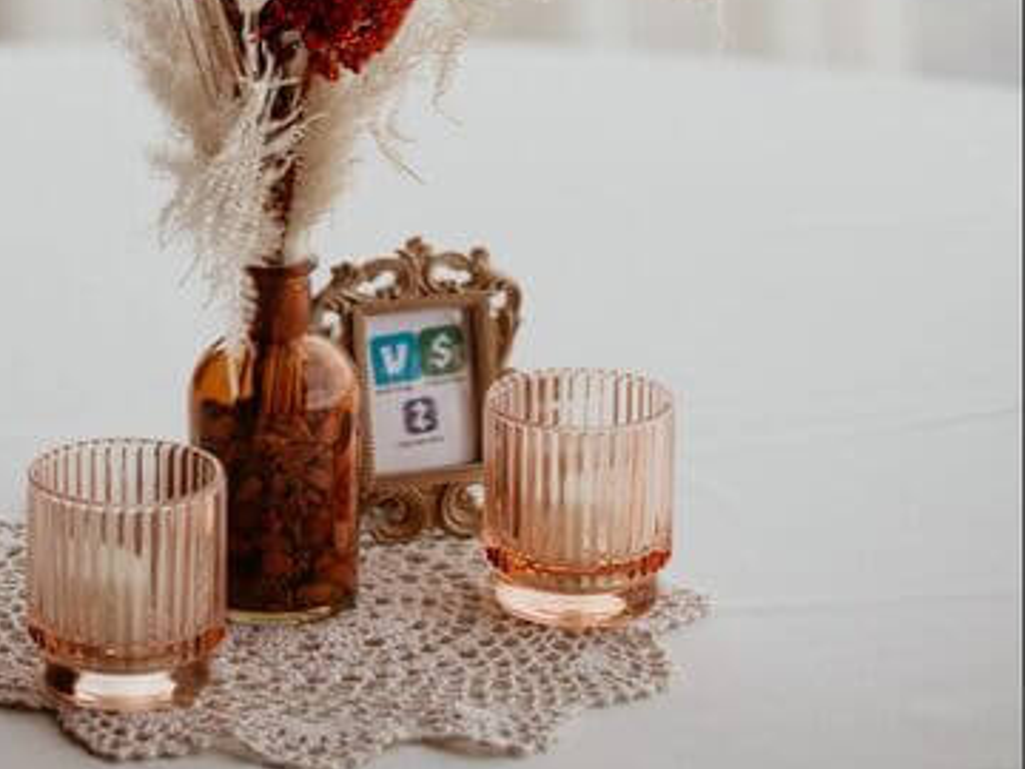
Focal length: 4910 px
- Check the length of the amber glass vase. In cm, please. Roughly is fine.
- Estimated 13 cm.
- Estimate the amber glass vase's real width, not how big it looks in the image. In cm, please. Roughly is fine.
- Somewhere near 6 cm.
- Quick check: the ribbed glass candle holder at (126,568) wider than 15 cm?
- No
